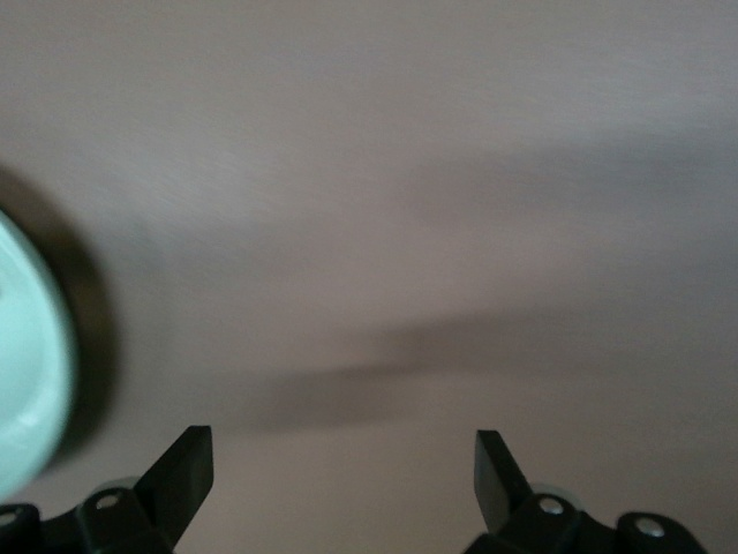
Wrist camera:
Test item: indicate whether the green plate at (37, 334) is located left or right of the gripper.
left

how far till the fingertips are even with the green plate
[millimetres]
74

If I want the jaws centered on the green plate vertically in the wrist view, how far up or down do I go? [millimetres] Use signs: + is down.
-28

